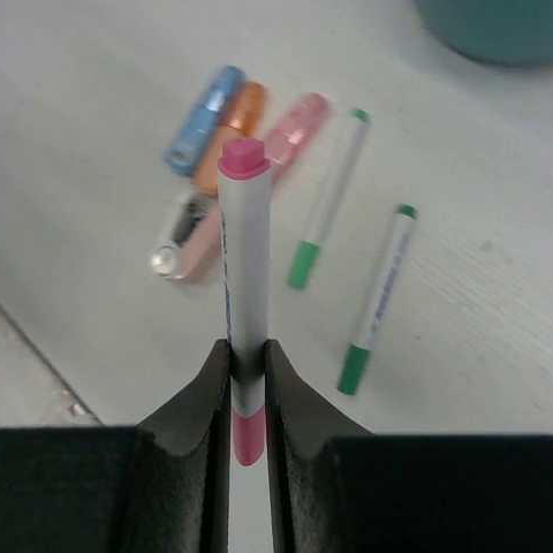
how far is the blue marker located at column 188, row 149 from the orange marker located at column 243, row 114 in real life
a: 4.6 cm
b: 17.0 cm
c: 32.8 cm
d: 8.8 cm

a

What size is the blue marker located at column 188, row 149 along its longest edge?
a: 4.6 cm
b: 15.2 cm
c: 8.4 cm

c

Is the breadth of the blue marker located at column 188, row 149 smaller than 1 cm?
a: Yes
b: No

b

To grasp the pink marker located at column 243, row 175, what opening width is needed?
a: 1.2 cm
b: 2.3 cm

a

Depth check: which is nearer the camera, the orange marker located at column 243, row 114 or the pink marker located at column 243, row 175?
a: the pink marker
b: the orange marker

a

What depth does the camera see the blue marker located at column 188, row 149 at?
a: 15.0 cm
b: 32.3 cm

b

